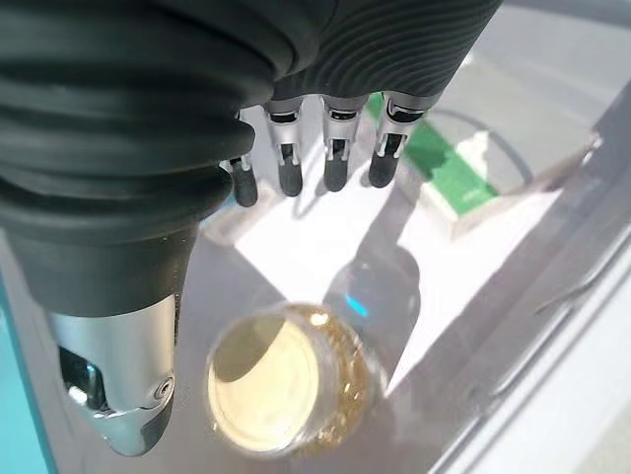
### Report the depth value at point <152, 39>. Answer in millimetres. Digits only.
40

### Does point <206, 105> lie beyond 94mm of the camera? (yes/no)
No.

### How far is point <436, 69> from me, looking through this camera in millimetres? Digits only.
81

